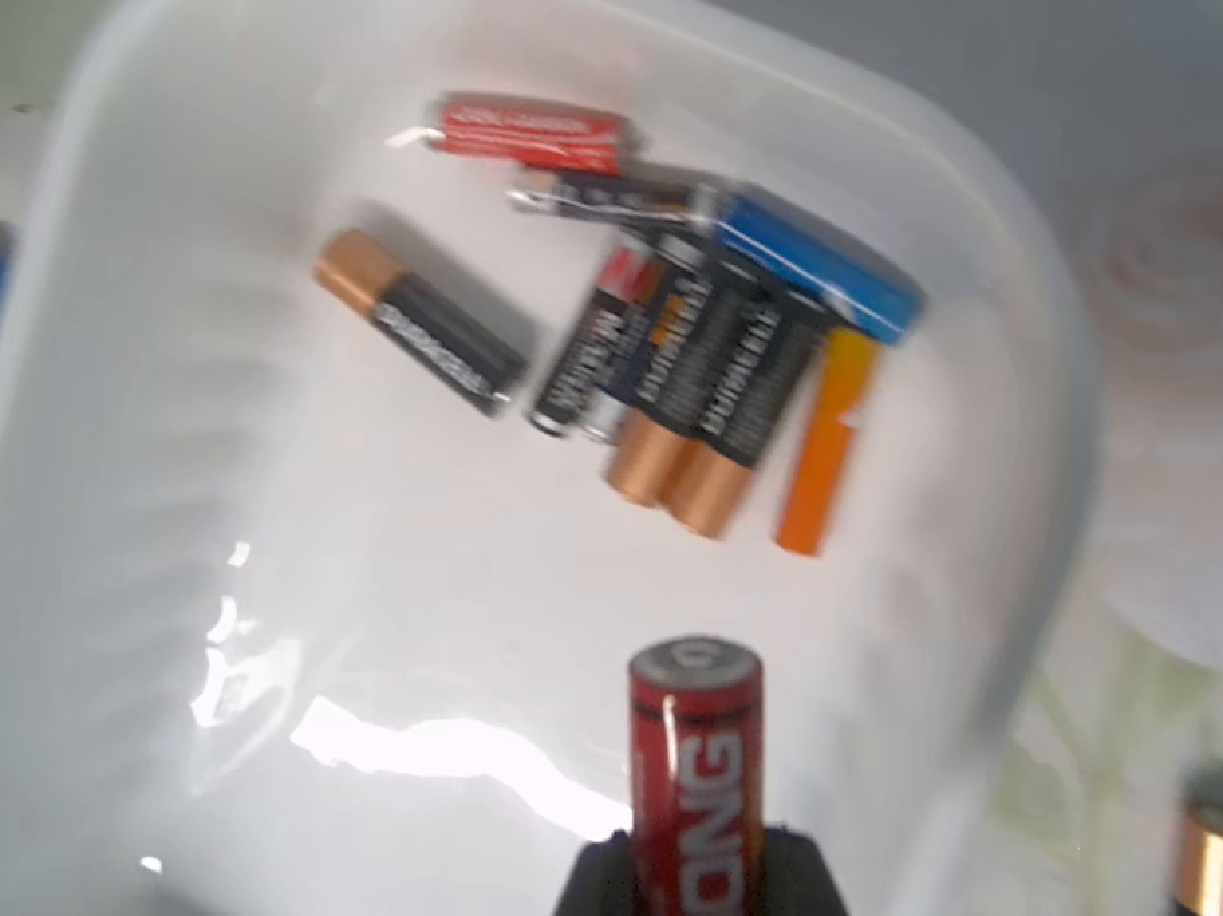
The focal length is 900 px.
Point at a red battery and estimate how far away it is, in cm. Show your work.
Position in the image: (693, 751)
Edges: (636, 884), (758, 884)
Apparent size = 758 − 636 = 122 px
Actual size ≈ 1.1 cm
Distance = focal length × actual size ÷ apparent size = 900 × 1.1 ÷ 122 = 8.1 cm
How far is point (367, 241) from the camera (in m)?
0.196
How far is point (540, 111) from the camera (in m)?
0.186
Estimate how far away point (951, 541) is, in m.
0.186
